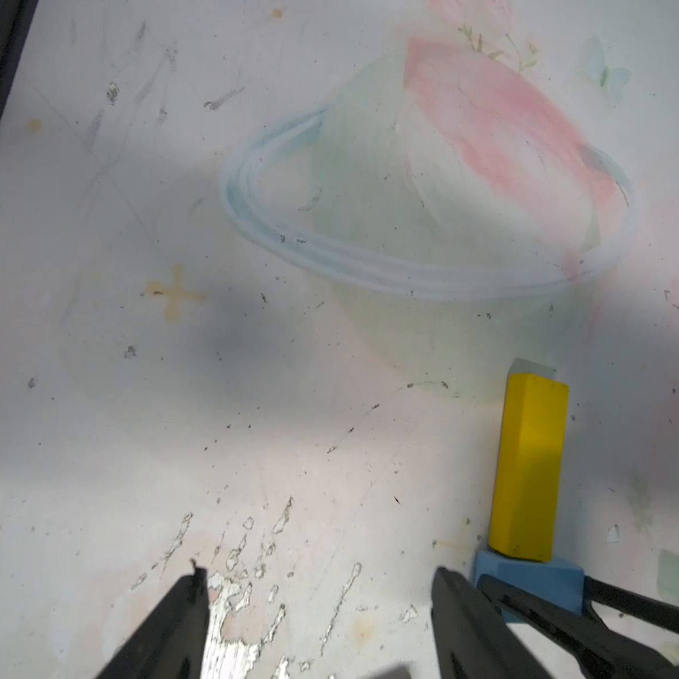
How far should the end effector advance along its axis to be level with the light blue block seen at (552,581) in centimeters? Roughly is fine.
6
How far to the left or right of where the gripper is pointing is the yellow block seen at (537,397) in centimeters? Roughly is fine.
right 12
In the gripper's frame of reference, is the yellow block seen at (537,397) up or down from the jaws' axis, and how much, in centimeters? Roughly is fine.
down 2
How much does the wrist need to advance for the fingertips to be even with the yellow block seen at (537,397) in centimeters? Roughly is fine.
11
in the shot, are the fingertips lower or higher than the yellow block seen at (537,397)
lower
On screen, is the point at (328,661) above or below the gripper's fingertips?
below
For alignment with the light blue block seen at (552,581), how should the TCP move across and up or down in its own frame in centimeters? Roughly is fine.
right 12, then down 9
